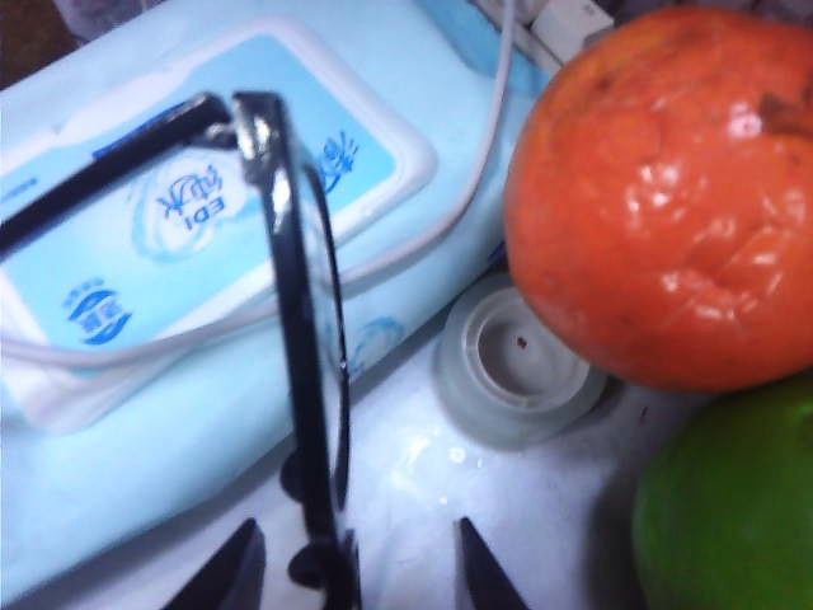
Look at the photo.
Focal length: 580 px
Q1. Determine whether the small white cap at <515, 369> is positioned to the right of the gripper in the frame.
A1. yep

Q2. depth of the small white cap at <515, 369>
Don't use digits.
A2. one hundred sixty-three millimetres

